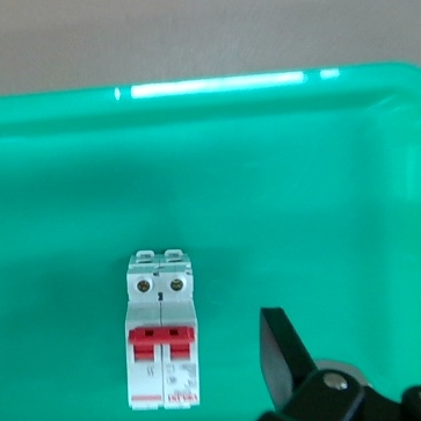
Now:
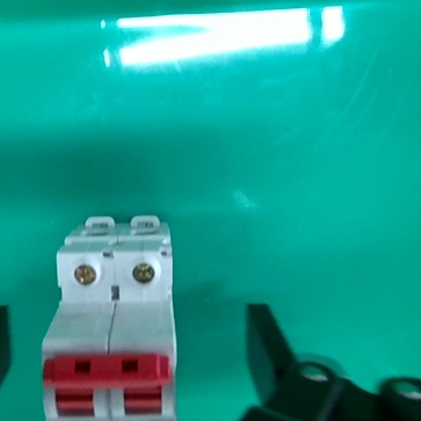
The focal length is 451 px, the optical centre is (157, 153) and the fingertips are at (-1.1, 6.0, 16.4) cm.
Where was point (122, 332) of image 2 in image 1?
[167, 316]
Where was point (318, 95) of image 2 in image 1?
[280, 172]
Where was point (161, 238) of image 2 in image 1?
[185, 264]
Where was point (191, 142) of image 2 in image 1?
[201, 202]
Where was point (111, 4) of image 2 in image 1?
[147, 122]
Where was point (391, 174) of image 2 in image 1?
[329, 220]
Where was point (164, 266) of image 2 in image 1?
[188, 280]
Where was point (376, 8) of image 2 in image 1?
[314, 118]
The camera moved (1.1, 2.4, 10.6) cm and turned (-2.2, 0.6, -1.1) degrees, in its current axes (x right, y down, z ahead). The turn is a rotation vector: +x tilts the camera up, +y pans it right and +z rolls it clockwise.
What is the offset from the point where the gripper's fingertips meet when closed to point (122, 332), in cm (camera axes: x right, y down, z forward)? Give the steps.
In image 1: (167, 316)
Lens distortion: small
Corrected for the turn = (167, 316) rotated by (2.2, -0.6, 1.1) degrees = (159, 297)
Parallax in x = 159 − 122 = 37 px
Pixels from centre = 159 − 157 = 2 px
Depth = (focal length × move right − pixels from centre × move ahead) ÷ parallax = (451 × 1.1 − 2 × 10.6) ÷ 37 = (496.1 − 21.2) ÷ 37 = 474.9 ÷ 37 = 12.8 cm
Right of the camera = (x − centre x) × depth ÷ focal length = (122 − 157) × 12.8 ÷ 451 = -1.0 cm
Down from the camera = (y − centre y) × depth ÷ focal length = (332 − 153) × 12.8 ÷ 451 = 5.1 cm
Offset = (right, down, depth) − fingertips = (-1.0, 5.1, 12.8) − (-1.1, 6.0, 16.4) = (0.1, -0.9, -3.6) cm
Between the fingers? maybe
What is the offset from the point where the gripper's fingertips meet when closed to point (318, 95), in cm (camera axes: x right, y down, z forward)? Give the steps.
In image 1: (280, 172)
Lens distortion: small
Corrected for the turn = (280, 172) rotated by (2.2, -0.6, 1.1) degrees = (275, 157)
Parallax in y = 157 − 95 = 62 px
Pixels from centre = 157 − 153 = 4 px
Depth = (focal length × move down − pixels from centre × move ahead) ÷ parallax = (451 × 2.4 − 4 × 10.6) ÷ 62 = (1082.4 − 42.4) ÷ 62 = 1040 ÷ 62 = 16.8 cm
Right of the camera = (x − centre x) × depth ÷ focal length = (318 − 157) × 16.8 ÷ 451 = 6.0 cm
Down from the camera = (y − centre y) × depth ÷ focal length = (95 − 153) × 16.8 ÷ 451 = -2.2 cm
Offset = (right, down, depth) − fingertips = (6.0, -2.2, 16.8) − (-1.1, 6.0, 16.4) = (7.1, -8.2, 0.4) cm
Between the fingers? no
